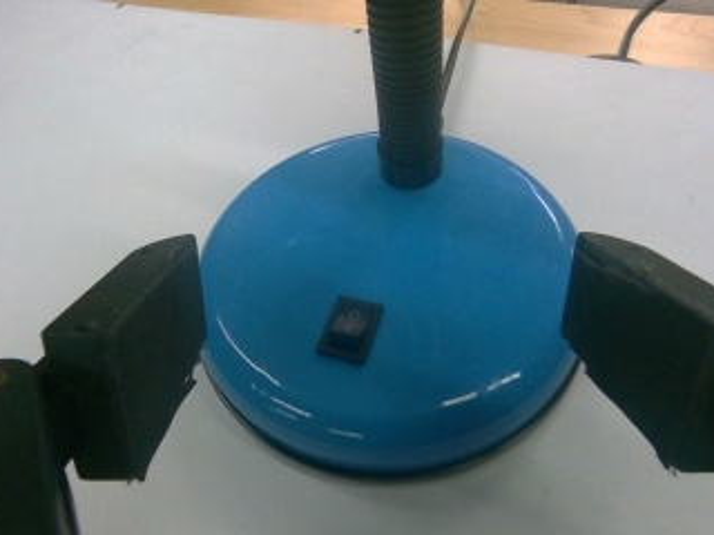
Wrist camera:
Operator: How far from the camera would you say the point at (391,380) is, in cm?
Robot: About 14.3 cm
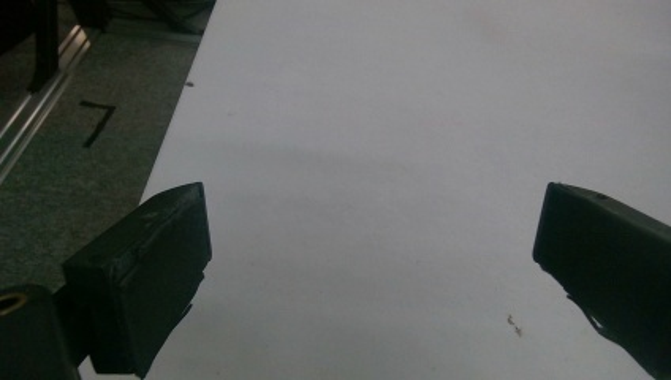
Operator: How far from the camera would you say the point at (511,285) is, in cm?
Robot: About 15.4 cm
